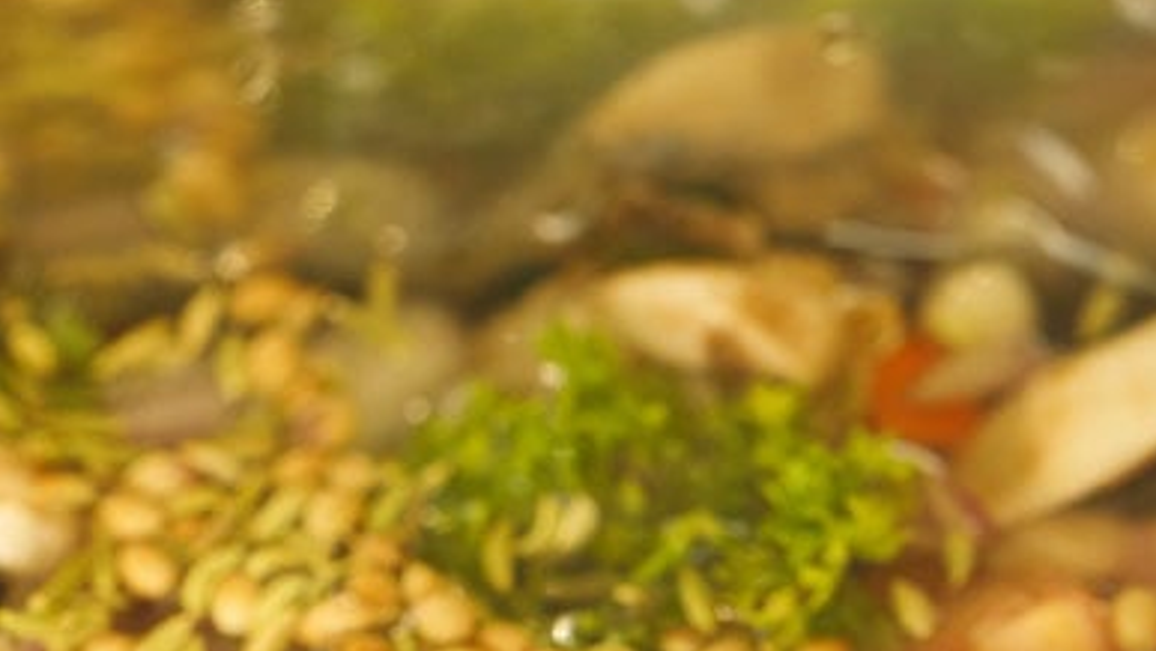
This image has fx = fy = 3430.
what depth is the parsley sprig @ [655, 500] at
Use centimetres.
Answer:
27.8
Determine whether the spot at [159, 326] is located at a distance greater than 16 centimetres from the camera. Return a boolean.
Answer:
True
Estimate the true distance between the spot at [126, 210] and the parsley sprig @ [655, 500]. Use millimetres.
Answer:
57
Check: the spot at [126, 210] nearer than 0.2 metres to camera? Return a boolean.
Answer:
False
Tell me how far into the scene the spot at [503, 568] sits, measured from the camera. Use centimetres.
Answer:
27.6
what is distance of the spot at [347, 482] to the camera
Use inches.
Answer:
11.1
